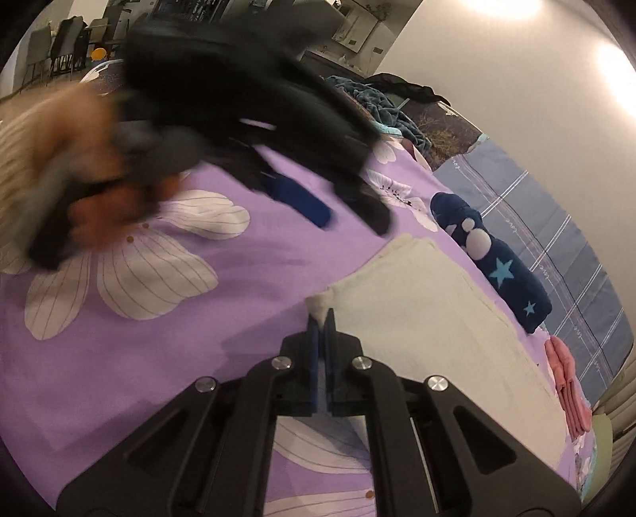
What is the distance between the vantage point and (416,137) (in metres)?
0.99

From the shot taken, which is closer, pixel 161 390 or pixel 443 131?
pixel 161 390

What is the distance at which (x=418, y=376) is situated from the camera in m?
0.16

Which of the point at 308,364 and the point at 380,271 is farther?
the point at 380,271

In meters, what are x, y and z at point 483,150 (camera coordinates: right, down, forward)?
(0.787, -0.489, 0.899)

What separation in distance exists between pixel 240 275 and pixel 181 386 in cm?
9.1

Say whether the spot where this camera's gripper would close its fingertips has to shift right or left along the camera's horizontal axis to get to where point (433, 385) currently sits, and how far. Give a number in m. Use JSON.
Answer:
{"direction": "right", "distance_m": 0.041}

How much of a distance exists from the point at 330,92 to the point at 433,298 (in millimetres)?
225

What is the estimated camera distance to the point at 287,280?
0.19 m

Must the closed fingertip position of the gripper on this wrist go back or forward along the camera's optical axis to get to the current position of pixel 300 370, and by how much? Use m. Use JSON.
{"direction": "back", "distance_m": 0.042}

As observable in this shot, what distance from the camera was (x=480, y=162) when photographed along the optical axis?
88.0 cm

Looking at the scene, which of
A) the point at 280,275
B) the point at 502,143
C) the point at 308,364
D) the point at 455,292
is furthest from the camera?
the point at 502,143

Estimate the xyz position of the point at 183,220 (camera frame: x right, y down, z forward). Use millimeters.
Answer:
(-118, -28, 190)

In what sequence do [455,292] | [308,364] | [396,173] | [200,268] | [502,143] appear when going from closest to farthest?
[308,364] → [200,268] → [455,292] → [396,173] → [502,143]

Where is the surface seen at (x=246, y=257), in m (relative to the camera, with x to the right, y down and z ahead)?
(-0.057, 0.004, 0.188)

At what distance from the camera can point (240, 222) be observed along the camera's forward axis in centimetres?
21.8

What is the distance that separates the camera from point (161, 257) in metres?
0.15

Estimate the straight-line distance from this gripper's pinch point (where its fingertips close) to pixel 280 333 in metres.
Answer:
0.04

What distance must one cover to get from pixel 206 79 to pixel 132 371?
14.1 cm

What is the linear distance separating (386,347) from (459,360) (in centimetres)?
9.6

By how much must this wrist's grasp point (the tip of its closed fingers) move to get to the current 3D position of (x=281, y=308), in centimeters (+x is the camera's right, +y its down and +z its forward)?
(-2.6, 0.2, 3.6)

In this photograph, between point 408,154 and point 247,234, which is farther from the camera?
point 408,154

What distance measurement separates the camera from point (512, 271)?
361 millimetres

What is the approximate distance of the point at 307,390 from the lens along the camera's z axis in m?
0.08

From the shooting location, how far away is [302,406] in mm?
73

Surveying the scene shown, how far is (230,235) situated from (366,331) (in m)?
0.13

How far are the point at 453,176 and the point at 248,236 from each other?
952 millimetres
